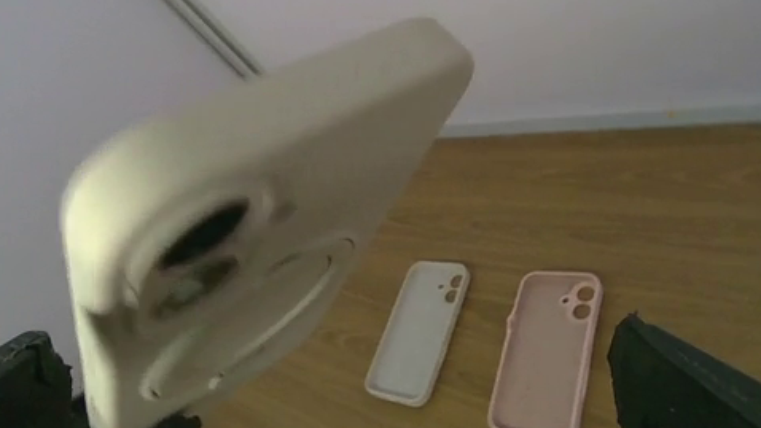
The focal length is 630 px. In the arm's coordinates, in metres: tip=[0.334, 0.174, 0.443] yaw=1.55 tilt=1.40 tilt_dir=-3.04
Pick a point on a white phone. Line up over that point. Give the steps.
White phone: at (217, 225)
Going straight down, the gripper lands at: (341, 362)
Error right in the image: about 0.003 m
Error up in the image: about 0.003 m
Image right, in the arm's axes = (cos(yaw), sin(yaw)) = (cos(1.55), sin(1.55)) = (0.021, 1.000)
Image up, in the arm's axes = (-sin(yaw), cos(yaw)) = (-1.000, 0.021)
Move = error right * image right + error up * image up = 0.003 * (0.021, 1.000) + 0.003 * (-1.000, 0.021) = (-0.003, 0.003) m
Goal = tip + move = (0.334, 0.174) + (-0.003, 0.003) = (0.331, 0.177) m
Distance to move = sqrt((-0.003)^2 + 0.003^2) = 0.004 m
Lined up before moving (within 0.02 m)? 0.004 < 0.02, so yes
